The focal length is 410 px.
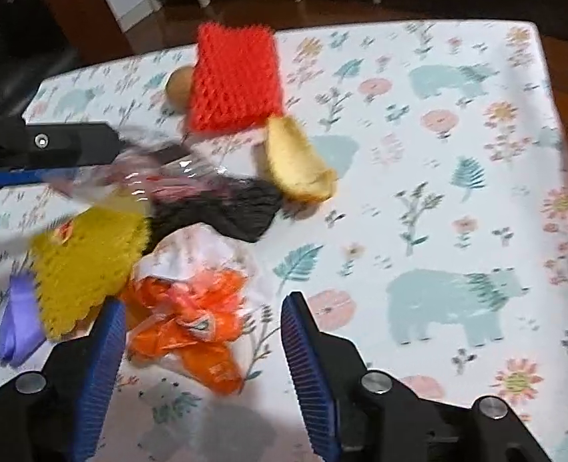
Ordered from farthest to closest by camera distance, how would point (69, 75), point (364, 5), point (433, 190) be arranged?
point (364, 5) > point (69, 75) > point (433, 190)

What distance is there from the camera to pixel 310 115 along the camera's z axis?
10.86 inches

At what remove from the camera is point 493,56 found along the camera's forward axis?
0.264 m

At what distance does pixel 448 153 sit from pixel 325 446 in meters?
0.196

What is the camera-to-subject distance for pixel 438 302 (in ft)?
0.582

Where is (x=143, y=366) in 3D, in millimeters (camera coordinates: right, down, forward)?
(-67, 69, 188)

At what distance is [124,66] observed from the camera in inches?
14.81

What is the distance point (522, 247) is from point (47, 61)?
1212 millimetres

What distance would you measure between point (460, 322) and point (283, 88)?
0.697 ft

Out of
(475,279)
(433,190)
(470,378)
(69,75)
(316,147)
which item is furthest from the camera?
(69,75)

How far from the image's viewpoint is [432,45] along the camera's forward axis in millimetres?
285

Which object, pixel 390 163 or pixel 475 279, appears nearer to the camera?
pixel 475 279

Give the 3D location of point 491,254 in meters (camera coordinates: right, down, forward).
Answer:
(0.102, 0.013, 0.183)

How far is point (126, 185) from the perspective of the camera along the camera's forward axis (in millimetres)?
175

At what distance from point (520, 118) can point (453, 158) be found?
60mm

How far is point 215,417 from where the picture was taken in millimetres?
166

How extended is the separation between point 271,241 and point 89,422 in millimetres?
157

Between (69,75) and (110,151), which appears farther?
(69,75)

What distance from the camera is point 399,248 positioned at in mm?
200

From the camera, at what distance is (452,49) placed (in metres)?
0.278

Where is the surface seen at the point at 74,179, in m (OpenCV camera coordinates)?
(-0.097, -0.023, 0.172)

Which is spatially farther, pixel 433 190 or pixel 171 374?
pixel 433 190

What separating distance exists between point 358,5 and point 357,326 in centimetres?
153.3
